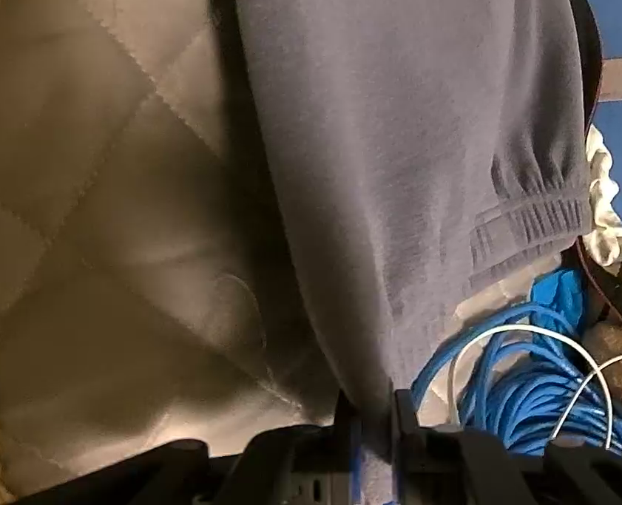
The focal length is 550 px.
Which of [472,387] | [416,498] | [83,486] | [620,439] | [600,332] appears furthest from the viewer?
[600,332]

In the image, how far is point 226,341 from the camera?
0.145m

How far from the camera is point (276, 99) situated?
12.6cm

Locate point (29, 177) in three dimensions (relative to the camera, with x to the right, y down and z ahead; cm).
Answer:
(-5.8, -1.6, 10.2)

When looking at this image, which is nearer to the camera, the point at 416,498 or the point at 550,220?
the point at 416,498

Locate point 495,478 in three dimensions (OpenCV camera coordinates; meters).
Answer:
(0.027, 0.034, 0.074)

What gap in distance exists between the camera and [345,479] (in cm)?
9.4

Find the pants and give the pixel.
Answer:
(388, 32)

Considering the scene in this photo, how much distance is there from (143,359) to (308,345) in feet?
0.190

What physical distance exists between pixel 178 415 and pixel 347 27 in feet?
0.384

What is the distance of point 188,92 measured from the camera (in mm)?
131

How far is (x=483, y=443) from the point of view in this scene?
0.292ft

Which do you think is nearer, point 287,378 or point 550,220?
point 287,378

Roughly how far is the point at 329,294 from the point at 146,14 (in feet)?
0.266

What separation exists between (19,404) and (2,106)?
6.2cm

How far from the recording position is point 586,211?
0.335m

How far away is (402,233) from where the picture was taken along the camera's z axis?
18.6 cm

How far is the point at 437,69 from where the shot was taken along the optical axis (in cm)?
20.0

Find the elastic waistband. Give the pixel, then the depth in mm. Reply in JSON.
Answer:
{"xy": [529, 217], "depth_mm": 301}
